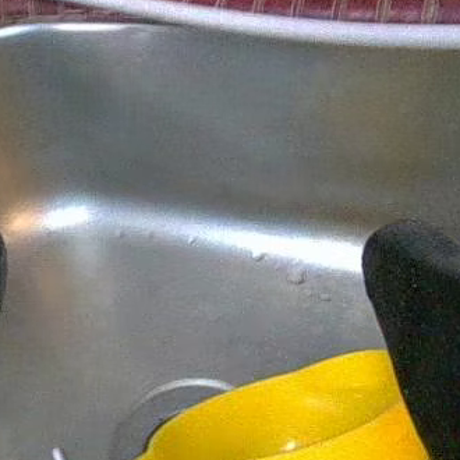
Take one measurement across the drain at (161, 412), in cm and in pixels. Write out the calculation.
Physical size ≈ 6.1 cm
Edge pixels: (109, 455), (203, 379)
Size in pixels = √((203 - 109)² + (455 - 379)²) = 121 px
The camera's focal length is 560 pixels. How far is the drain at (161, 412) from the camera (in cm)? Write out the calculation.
Distance from the camera = focal length × physical size / size in pixels = 560 × 6.1 / 121 = 28.2 cm
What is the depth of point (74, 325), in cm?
33.4
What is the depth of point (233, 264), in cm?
34.0
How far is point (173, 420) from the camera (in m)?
0.219
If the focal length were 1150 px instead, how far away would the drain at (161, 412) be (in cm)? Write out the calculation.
Distance from the camera = focal length × physical size / size in pixels = 1150 × 6.1 / 121 = 58.0 cm
